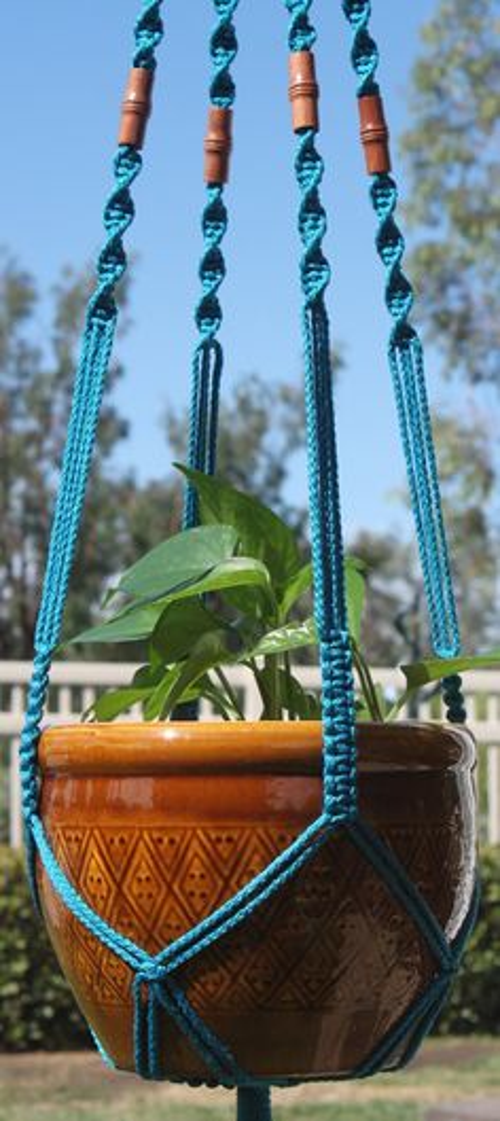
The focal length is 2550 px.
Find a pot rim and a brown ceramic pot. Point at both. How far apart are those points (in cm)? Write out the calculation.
Pot rim: pixel (246, 746), depth ~ 131.2 cm
Brown ceramic pot: pixel (217, 842), depth ~ 131.9 cm
Offset across the image ~ 5.2 cm
Depth offset = 131.9 - 131.2 = 0.7 cm
Straight-line distance = sqrt(offset across the image**2 + depth offset**2) = sqrt(5.2**2 + 0.7**2) = 5.2 cm
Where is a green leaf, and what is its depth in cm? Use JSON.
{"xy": [151, 613], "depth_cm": 149.1}
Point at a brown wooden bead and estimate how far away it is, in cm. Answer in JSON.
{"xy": [373, 134], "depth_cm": 149.9}
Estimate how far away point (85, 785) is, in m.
1.36
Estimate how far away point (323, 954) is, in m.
1.33
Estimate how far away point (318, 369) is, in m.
1.38
